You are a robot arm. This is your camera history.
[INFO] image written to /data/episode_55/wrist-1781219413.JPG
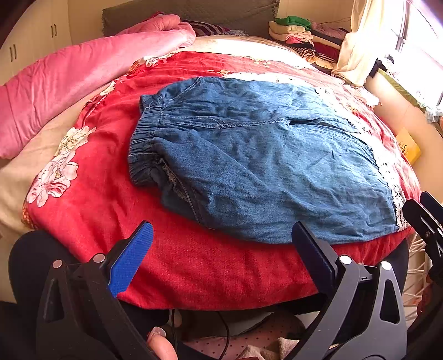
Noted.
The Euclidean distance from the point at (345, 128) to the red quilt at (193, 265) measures 38.1 cm.
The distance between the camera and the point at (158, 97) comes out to 27.8 cm.
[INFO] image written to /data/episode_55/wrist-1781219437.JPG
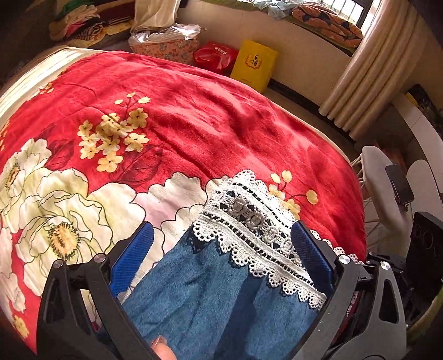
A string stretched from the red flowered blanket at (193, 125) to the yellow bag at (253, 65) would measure 115.3 cm.
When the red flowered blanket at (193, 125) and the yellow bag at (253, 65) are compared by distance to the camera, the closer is the red flowered blanket.
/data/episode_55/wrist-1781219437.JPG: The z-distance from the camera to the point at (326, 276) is 6.0 cm.
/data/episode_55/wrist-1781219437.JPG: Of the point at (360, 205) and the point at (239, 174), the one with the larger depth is the point at (360, 205).
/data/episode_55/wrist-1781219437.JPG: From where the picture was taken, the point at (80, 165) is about 14.2 cm away.
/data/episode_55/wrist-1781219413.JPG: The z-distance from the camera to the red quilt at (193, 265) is 15.2 cm.
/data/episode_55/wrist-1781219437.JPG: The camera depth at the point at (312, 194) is 18.1 cm.
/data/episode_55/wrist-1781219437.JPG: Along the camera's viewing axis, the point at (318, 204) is 17.6 cm out.
